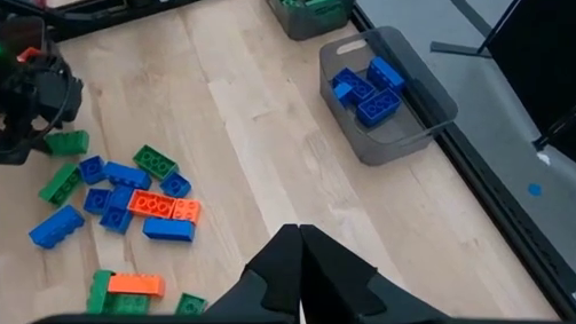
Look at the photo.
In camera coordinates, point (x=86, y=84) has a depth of 64.3 centimetres.
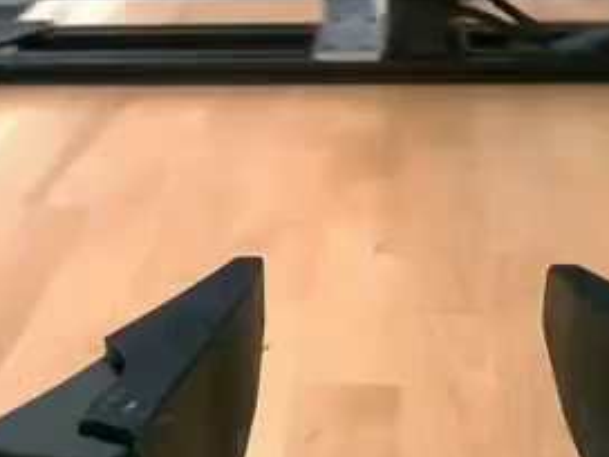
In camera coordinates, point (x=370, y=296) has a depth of 37.1 centimetres.
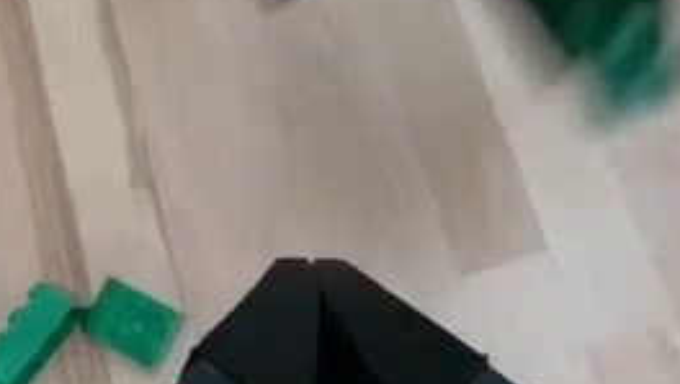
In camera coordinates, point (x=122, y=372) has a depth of 42.8 centimetres.
